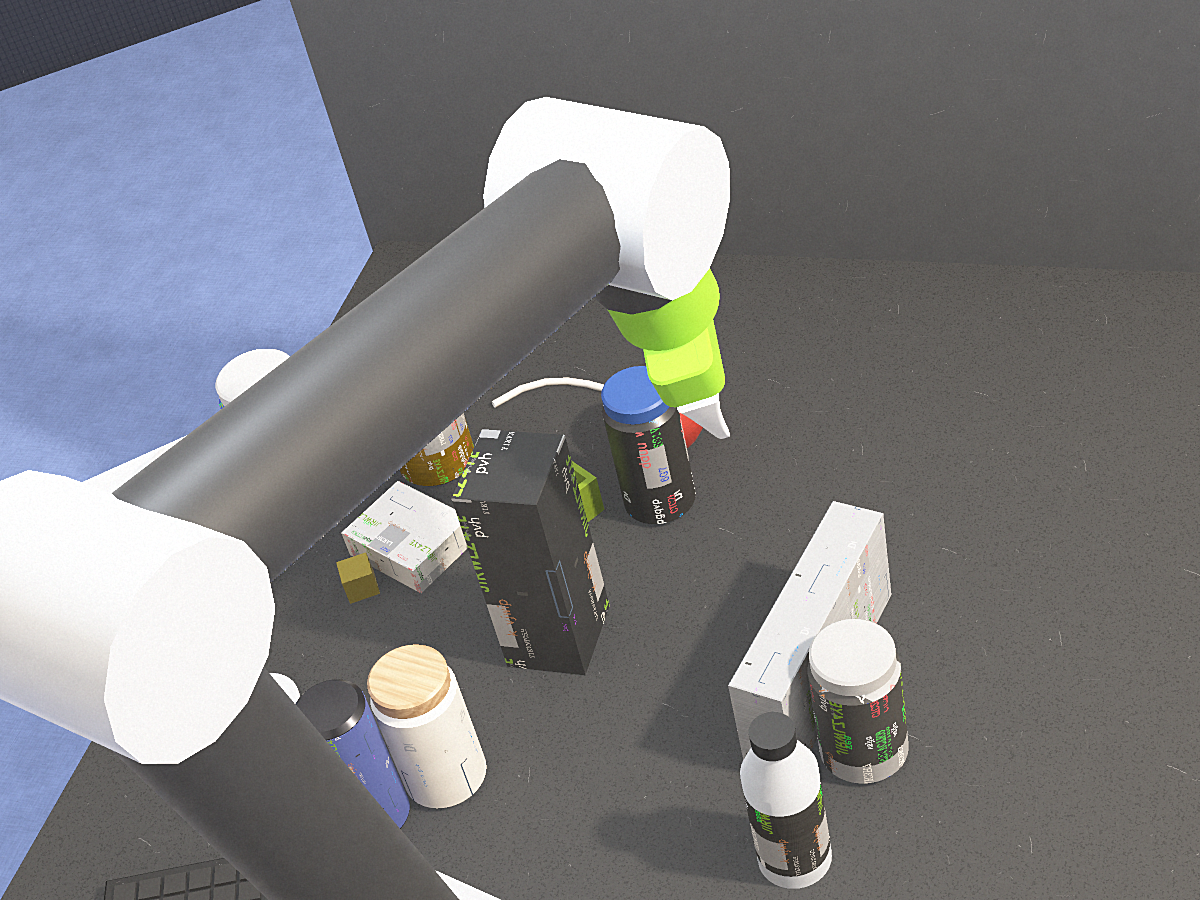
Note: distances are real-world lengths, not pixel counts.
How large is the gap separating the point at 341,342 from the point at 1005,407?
790 millimetres

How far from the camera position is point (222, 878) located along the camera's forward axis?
1318 mm

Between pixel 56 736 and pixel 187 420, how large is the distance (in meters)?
0.582

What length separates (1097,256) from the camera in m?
1.645

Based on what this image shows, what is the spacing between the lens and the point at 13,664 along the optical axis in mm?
777

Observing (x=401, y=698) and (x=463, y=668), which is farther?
(x=463, y=668)

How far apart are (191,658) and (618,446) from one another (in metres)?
0.705

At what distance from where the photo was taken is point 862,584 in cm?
135.0

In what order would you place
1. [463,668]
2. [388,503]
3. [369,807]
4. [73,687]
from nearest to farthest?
[73,687]
[369,807]
[463,668]
[388,503]

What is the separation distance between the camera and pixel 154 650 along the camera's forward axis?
0.768 m

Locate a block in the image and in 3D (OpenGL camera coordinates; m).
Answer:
(358, 578), at (-0.200, -0.106, -1.501)

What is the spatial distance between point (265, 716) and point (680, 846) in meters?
0.490

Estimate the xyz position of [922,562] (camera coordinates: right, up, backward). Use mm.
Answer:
(256, -89, -1439)

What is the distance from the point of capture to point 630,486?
1490 mm

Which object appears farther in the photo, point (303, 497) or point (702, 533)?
point (702, 533)

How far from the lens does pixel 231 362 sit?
60.94 inches

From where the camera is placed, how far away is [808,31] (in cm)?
156.3

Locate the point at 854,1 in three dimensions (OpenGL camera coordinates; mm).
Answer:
(215, 378, -1530)

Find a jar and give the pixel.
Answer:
(647, 448)
